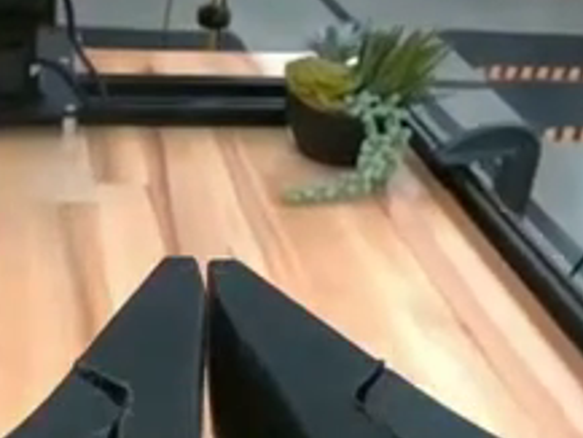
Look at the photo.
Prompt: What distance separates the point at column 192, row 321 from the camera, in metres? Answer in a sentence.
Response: Along the camera's viewing axis, the point at column 192, row 321 is 0.085 metres out.

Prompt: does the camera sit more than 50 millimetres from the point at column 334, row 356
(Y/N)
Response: Y

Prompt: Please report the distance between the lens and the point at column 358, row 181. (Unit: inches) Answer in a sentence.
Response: The point at column 358, row 181 has a depth from the camera of 28.4 inches.

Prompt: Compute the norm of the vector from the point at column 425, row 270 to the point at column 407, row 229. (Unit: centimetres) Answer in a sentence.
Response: Between the point at column 425, row 270 and the point at column 407, row 229, the distance is 5.2 centimetres.

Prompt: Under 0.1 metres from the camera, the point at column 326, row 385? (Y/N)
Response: Y

